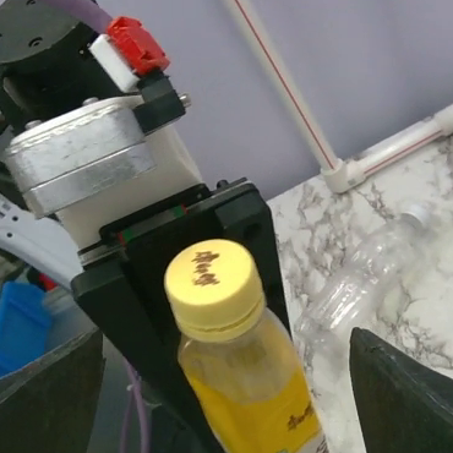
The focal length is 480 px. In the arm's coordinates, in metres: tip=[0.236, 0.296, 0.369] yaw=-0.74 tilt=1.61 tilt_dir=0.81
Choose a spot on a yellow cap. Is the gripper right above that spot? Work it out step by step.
Yellow cap: pixel (211, 279)
Where the gripper would land: (269, 383)
Offset right in the image ~ 0.002 m
Offset up in the image ~ 0.014 m
Image right, in the arm's axes = (cos(yaw), sin(yaw)) = (cos(-0.74), sin(-0.74)) = (0.738, -0.674)
Image up, in the arm's axes = (-sin(yaw), cos(yaw)) = (0.674, 0.738)
Move = offset right * image right + offset up * image up = 0.002 * (0.738, -0.674) + 0.014 * (0.674, 0.738) = (0.011, 0.009) m
Target = tip + move = (0.236, 0.296) + (0.011, 0.009) = (0.247, 0.305) m
Length of the move = sqrt(0.011**2 + 0.009**2) = 0.014 m
Lined up (within 0.02 m)? 0.014 < 0.02, so yes
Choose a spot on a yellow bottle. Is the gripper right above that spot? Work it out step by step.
Yellow bottle: pixel (238, 359)
Where the gripper would land: (269, 383)
Offset right in the image ~ -0.005 m
Offset up in the image ~ 0.004 m
Image right, in the arm's axes = (cos(yaw), sin(yaw)) = (cos(-0.74), sin(-0.74)) = (0.738, -0.674)
Image up, in the arm's axes = (-sin(yaw), cos(yaw)) = (0.674, 0.738)
Move = offset right * image right + offset up * image up = -0.005 * (0.738, -0.674) + 0.004 * (0.674, 0.738) = (-0.001, 0.006) m
Target = tip + move = (0.236, 0.296) + (-0.001, 0.006) = (0.235, 0.302) m
Length of the move = sqrt((-0.001)**2 + 0.006**2) = 0.006 m
Lined up (within 0.02 m)? 0.006 < 0.02, so yes
